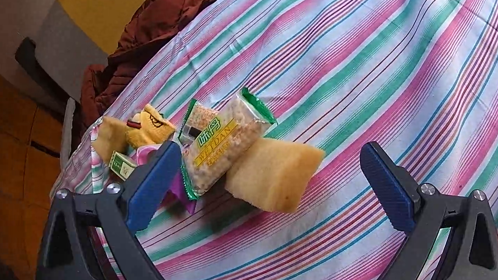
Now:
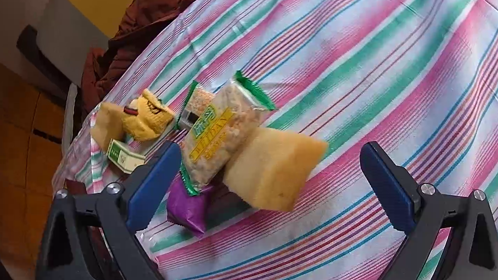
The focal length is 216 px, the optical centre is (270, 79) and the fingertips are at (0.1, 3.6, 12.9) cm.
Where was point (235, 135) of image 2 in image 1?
[237, 144]
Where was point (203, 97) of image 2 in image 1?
[202, 112]
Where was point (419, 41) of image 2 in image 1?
[403, 53]
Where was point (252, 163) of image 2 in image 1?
[257, 170]
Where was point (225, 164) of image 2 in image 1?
[226, 172]
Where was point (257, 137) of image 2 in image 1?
[259, 147]
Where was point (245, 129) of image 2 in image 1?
[248, 139]
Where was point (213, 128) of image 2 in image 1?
[217, 138]
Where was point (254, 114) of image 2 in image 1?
[256, 125]
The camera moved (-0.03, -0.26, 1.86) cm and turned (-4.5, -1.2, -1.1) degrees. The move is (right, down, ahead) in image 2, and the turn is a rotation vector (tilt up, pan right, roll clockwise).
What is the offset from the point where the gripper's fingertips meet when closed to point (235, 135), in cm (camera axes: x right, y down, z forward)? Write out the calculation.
Same point in image 1: (237, 144)
Lens distortion: too large to triangulate
Depth by eye: about 15.9 cm
Right of the camera = (x - centre x) * depth / focal length = (235 - 270) * 15.9 / 216 = -2.6 cm
Down from the camera = (y - centre y) * depth / focal length = (135 - 79) * 15.9 / 216 = 4.1 cm
From the fingertips = (right, down, depth) - fingertips = (-2.6, 4.1, 15.9) - (0.1, 3.6, 12.9) = (-2.7, 0.5, 3.0) cm
If I closed now, would that point be between the fingertips? no
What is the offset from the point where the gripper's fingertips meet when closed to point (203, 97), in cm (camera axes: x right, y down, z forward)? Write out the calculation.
Same point in image 1: (202, 112)
Lens distortion: small
Corrected for the turn = (202, 112) rotated by (4.5, 1.2, 1.1) degrees = (207, 93)
Shift in x = 207 - 203 = 4 px, too small to triangulate
Depth by eye: about 22.5 cm
Right of the camera: about -7.3 cm
Down from the camera: about 1.9 cm
From the fingertips = (right, down, depth) - fingertips = (-7.3, 1.9, 22.5) - (0.1, 3.6, 12.9) = (-7.4, -1.7, 9.6) cm
If I closed now, would that point be between the fingertips? no
